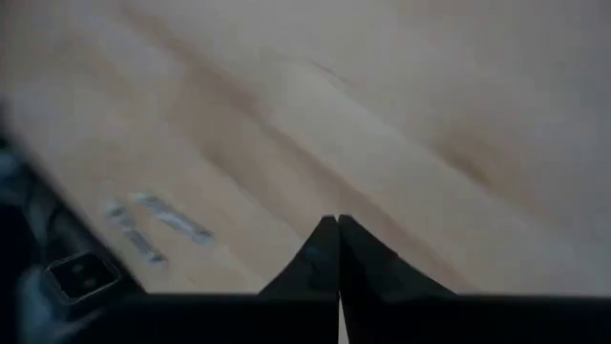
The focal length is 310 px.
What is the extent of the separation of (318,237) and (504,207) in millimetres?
114

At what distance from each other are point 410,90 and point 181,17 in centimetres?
18.3

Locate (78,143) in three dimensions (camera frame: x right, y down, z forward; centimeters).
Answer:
(-23.3, -3.1, 31.2)

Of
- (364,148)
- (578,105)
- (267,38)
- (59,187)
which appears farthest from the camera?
(59,187)

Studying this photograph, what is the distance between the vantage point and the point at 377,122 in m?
0.175

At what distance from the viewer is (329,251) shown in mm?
75

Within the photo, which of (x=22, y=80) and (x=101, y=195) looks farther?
(x=22, y=80)

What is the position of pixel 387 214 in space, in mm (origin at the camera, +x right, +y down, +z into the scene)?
(45, 23, 176)

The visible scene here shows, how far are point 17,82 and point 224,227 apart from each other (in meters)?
0.337

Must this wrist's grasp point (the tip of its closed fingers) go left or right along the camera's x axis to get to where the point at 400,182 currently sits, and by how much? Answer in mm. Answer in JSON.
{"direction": "right", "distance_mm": 41}

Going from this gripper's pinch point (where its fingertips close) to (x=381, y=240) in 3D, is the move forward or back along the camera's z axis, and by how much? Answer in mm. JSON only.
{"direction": "forward", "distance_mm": 70}

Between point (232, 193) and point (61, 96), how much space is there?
0.792 ft

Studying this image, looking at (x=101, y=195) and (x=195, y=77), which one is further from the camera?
(x=101, y=195)

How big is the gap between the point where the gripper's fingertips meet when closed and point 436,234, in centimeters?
8.2

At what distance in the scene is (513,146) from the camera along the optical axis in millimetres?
147

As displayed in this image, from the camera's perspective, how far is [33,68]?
1.113 ft

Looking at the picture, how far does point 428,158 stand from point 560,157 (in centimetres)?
5.7

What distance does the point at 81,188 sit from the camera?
31.6cm

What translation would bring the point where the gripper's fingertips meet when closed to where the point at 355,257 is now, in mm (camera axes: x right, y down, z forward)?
(1, 1, -35)

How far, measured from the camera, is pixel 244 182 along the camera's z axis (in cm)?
22.1

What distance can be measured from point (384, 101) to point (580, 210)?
4.09 inches

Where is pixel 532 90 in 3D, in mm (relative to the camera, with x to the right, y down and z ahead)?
(104, -39, 142)

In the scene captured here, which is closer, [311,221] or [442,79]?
[442,79]

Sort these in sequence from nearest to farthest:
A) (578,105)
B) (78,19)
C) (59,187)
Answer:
(578,105)
(78,19)
(59,187)

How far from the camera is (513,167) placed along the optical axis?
14.8 cm

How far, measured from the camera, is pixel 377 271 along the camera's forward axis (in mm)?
65

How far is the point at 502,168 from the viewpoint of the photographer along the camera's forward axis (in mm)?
150
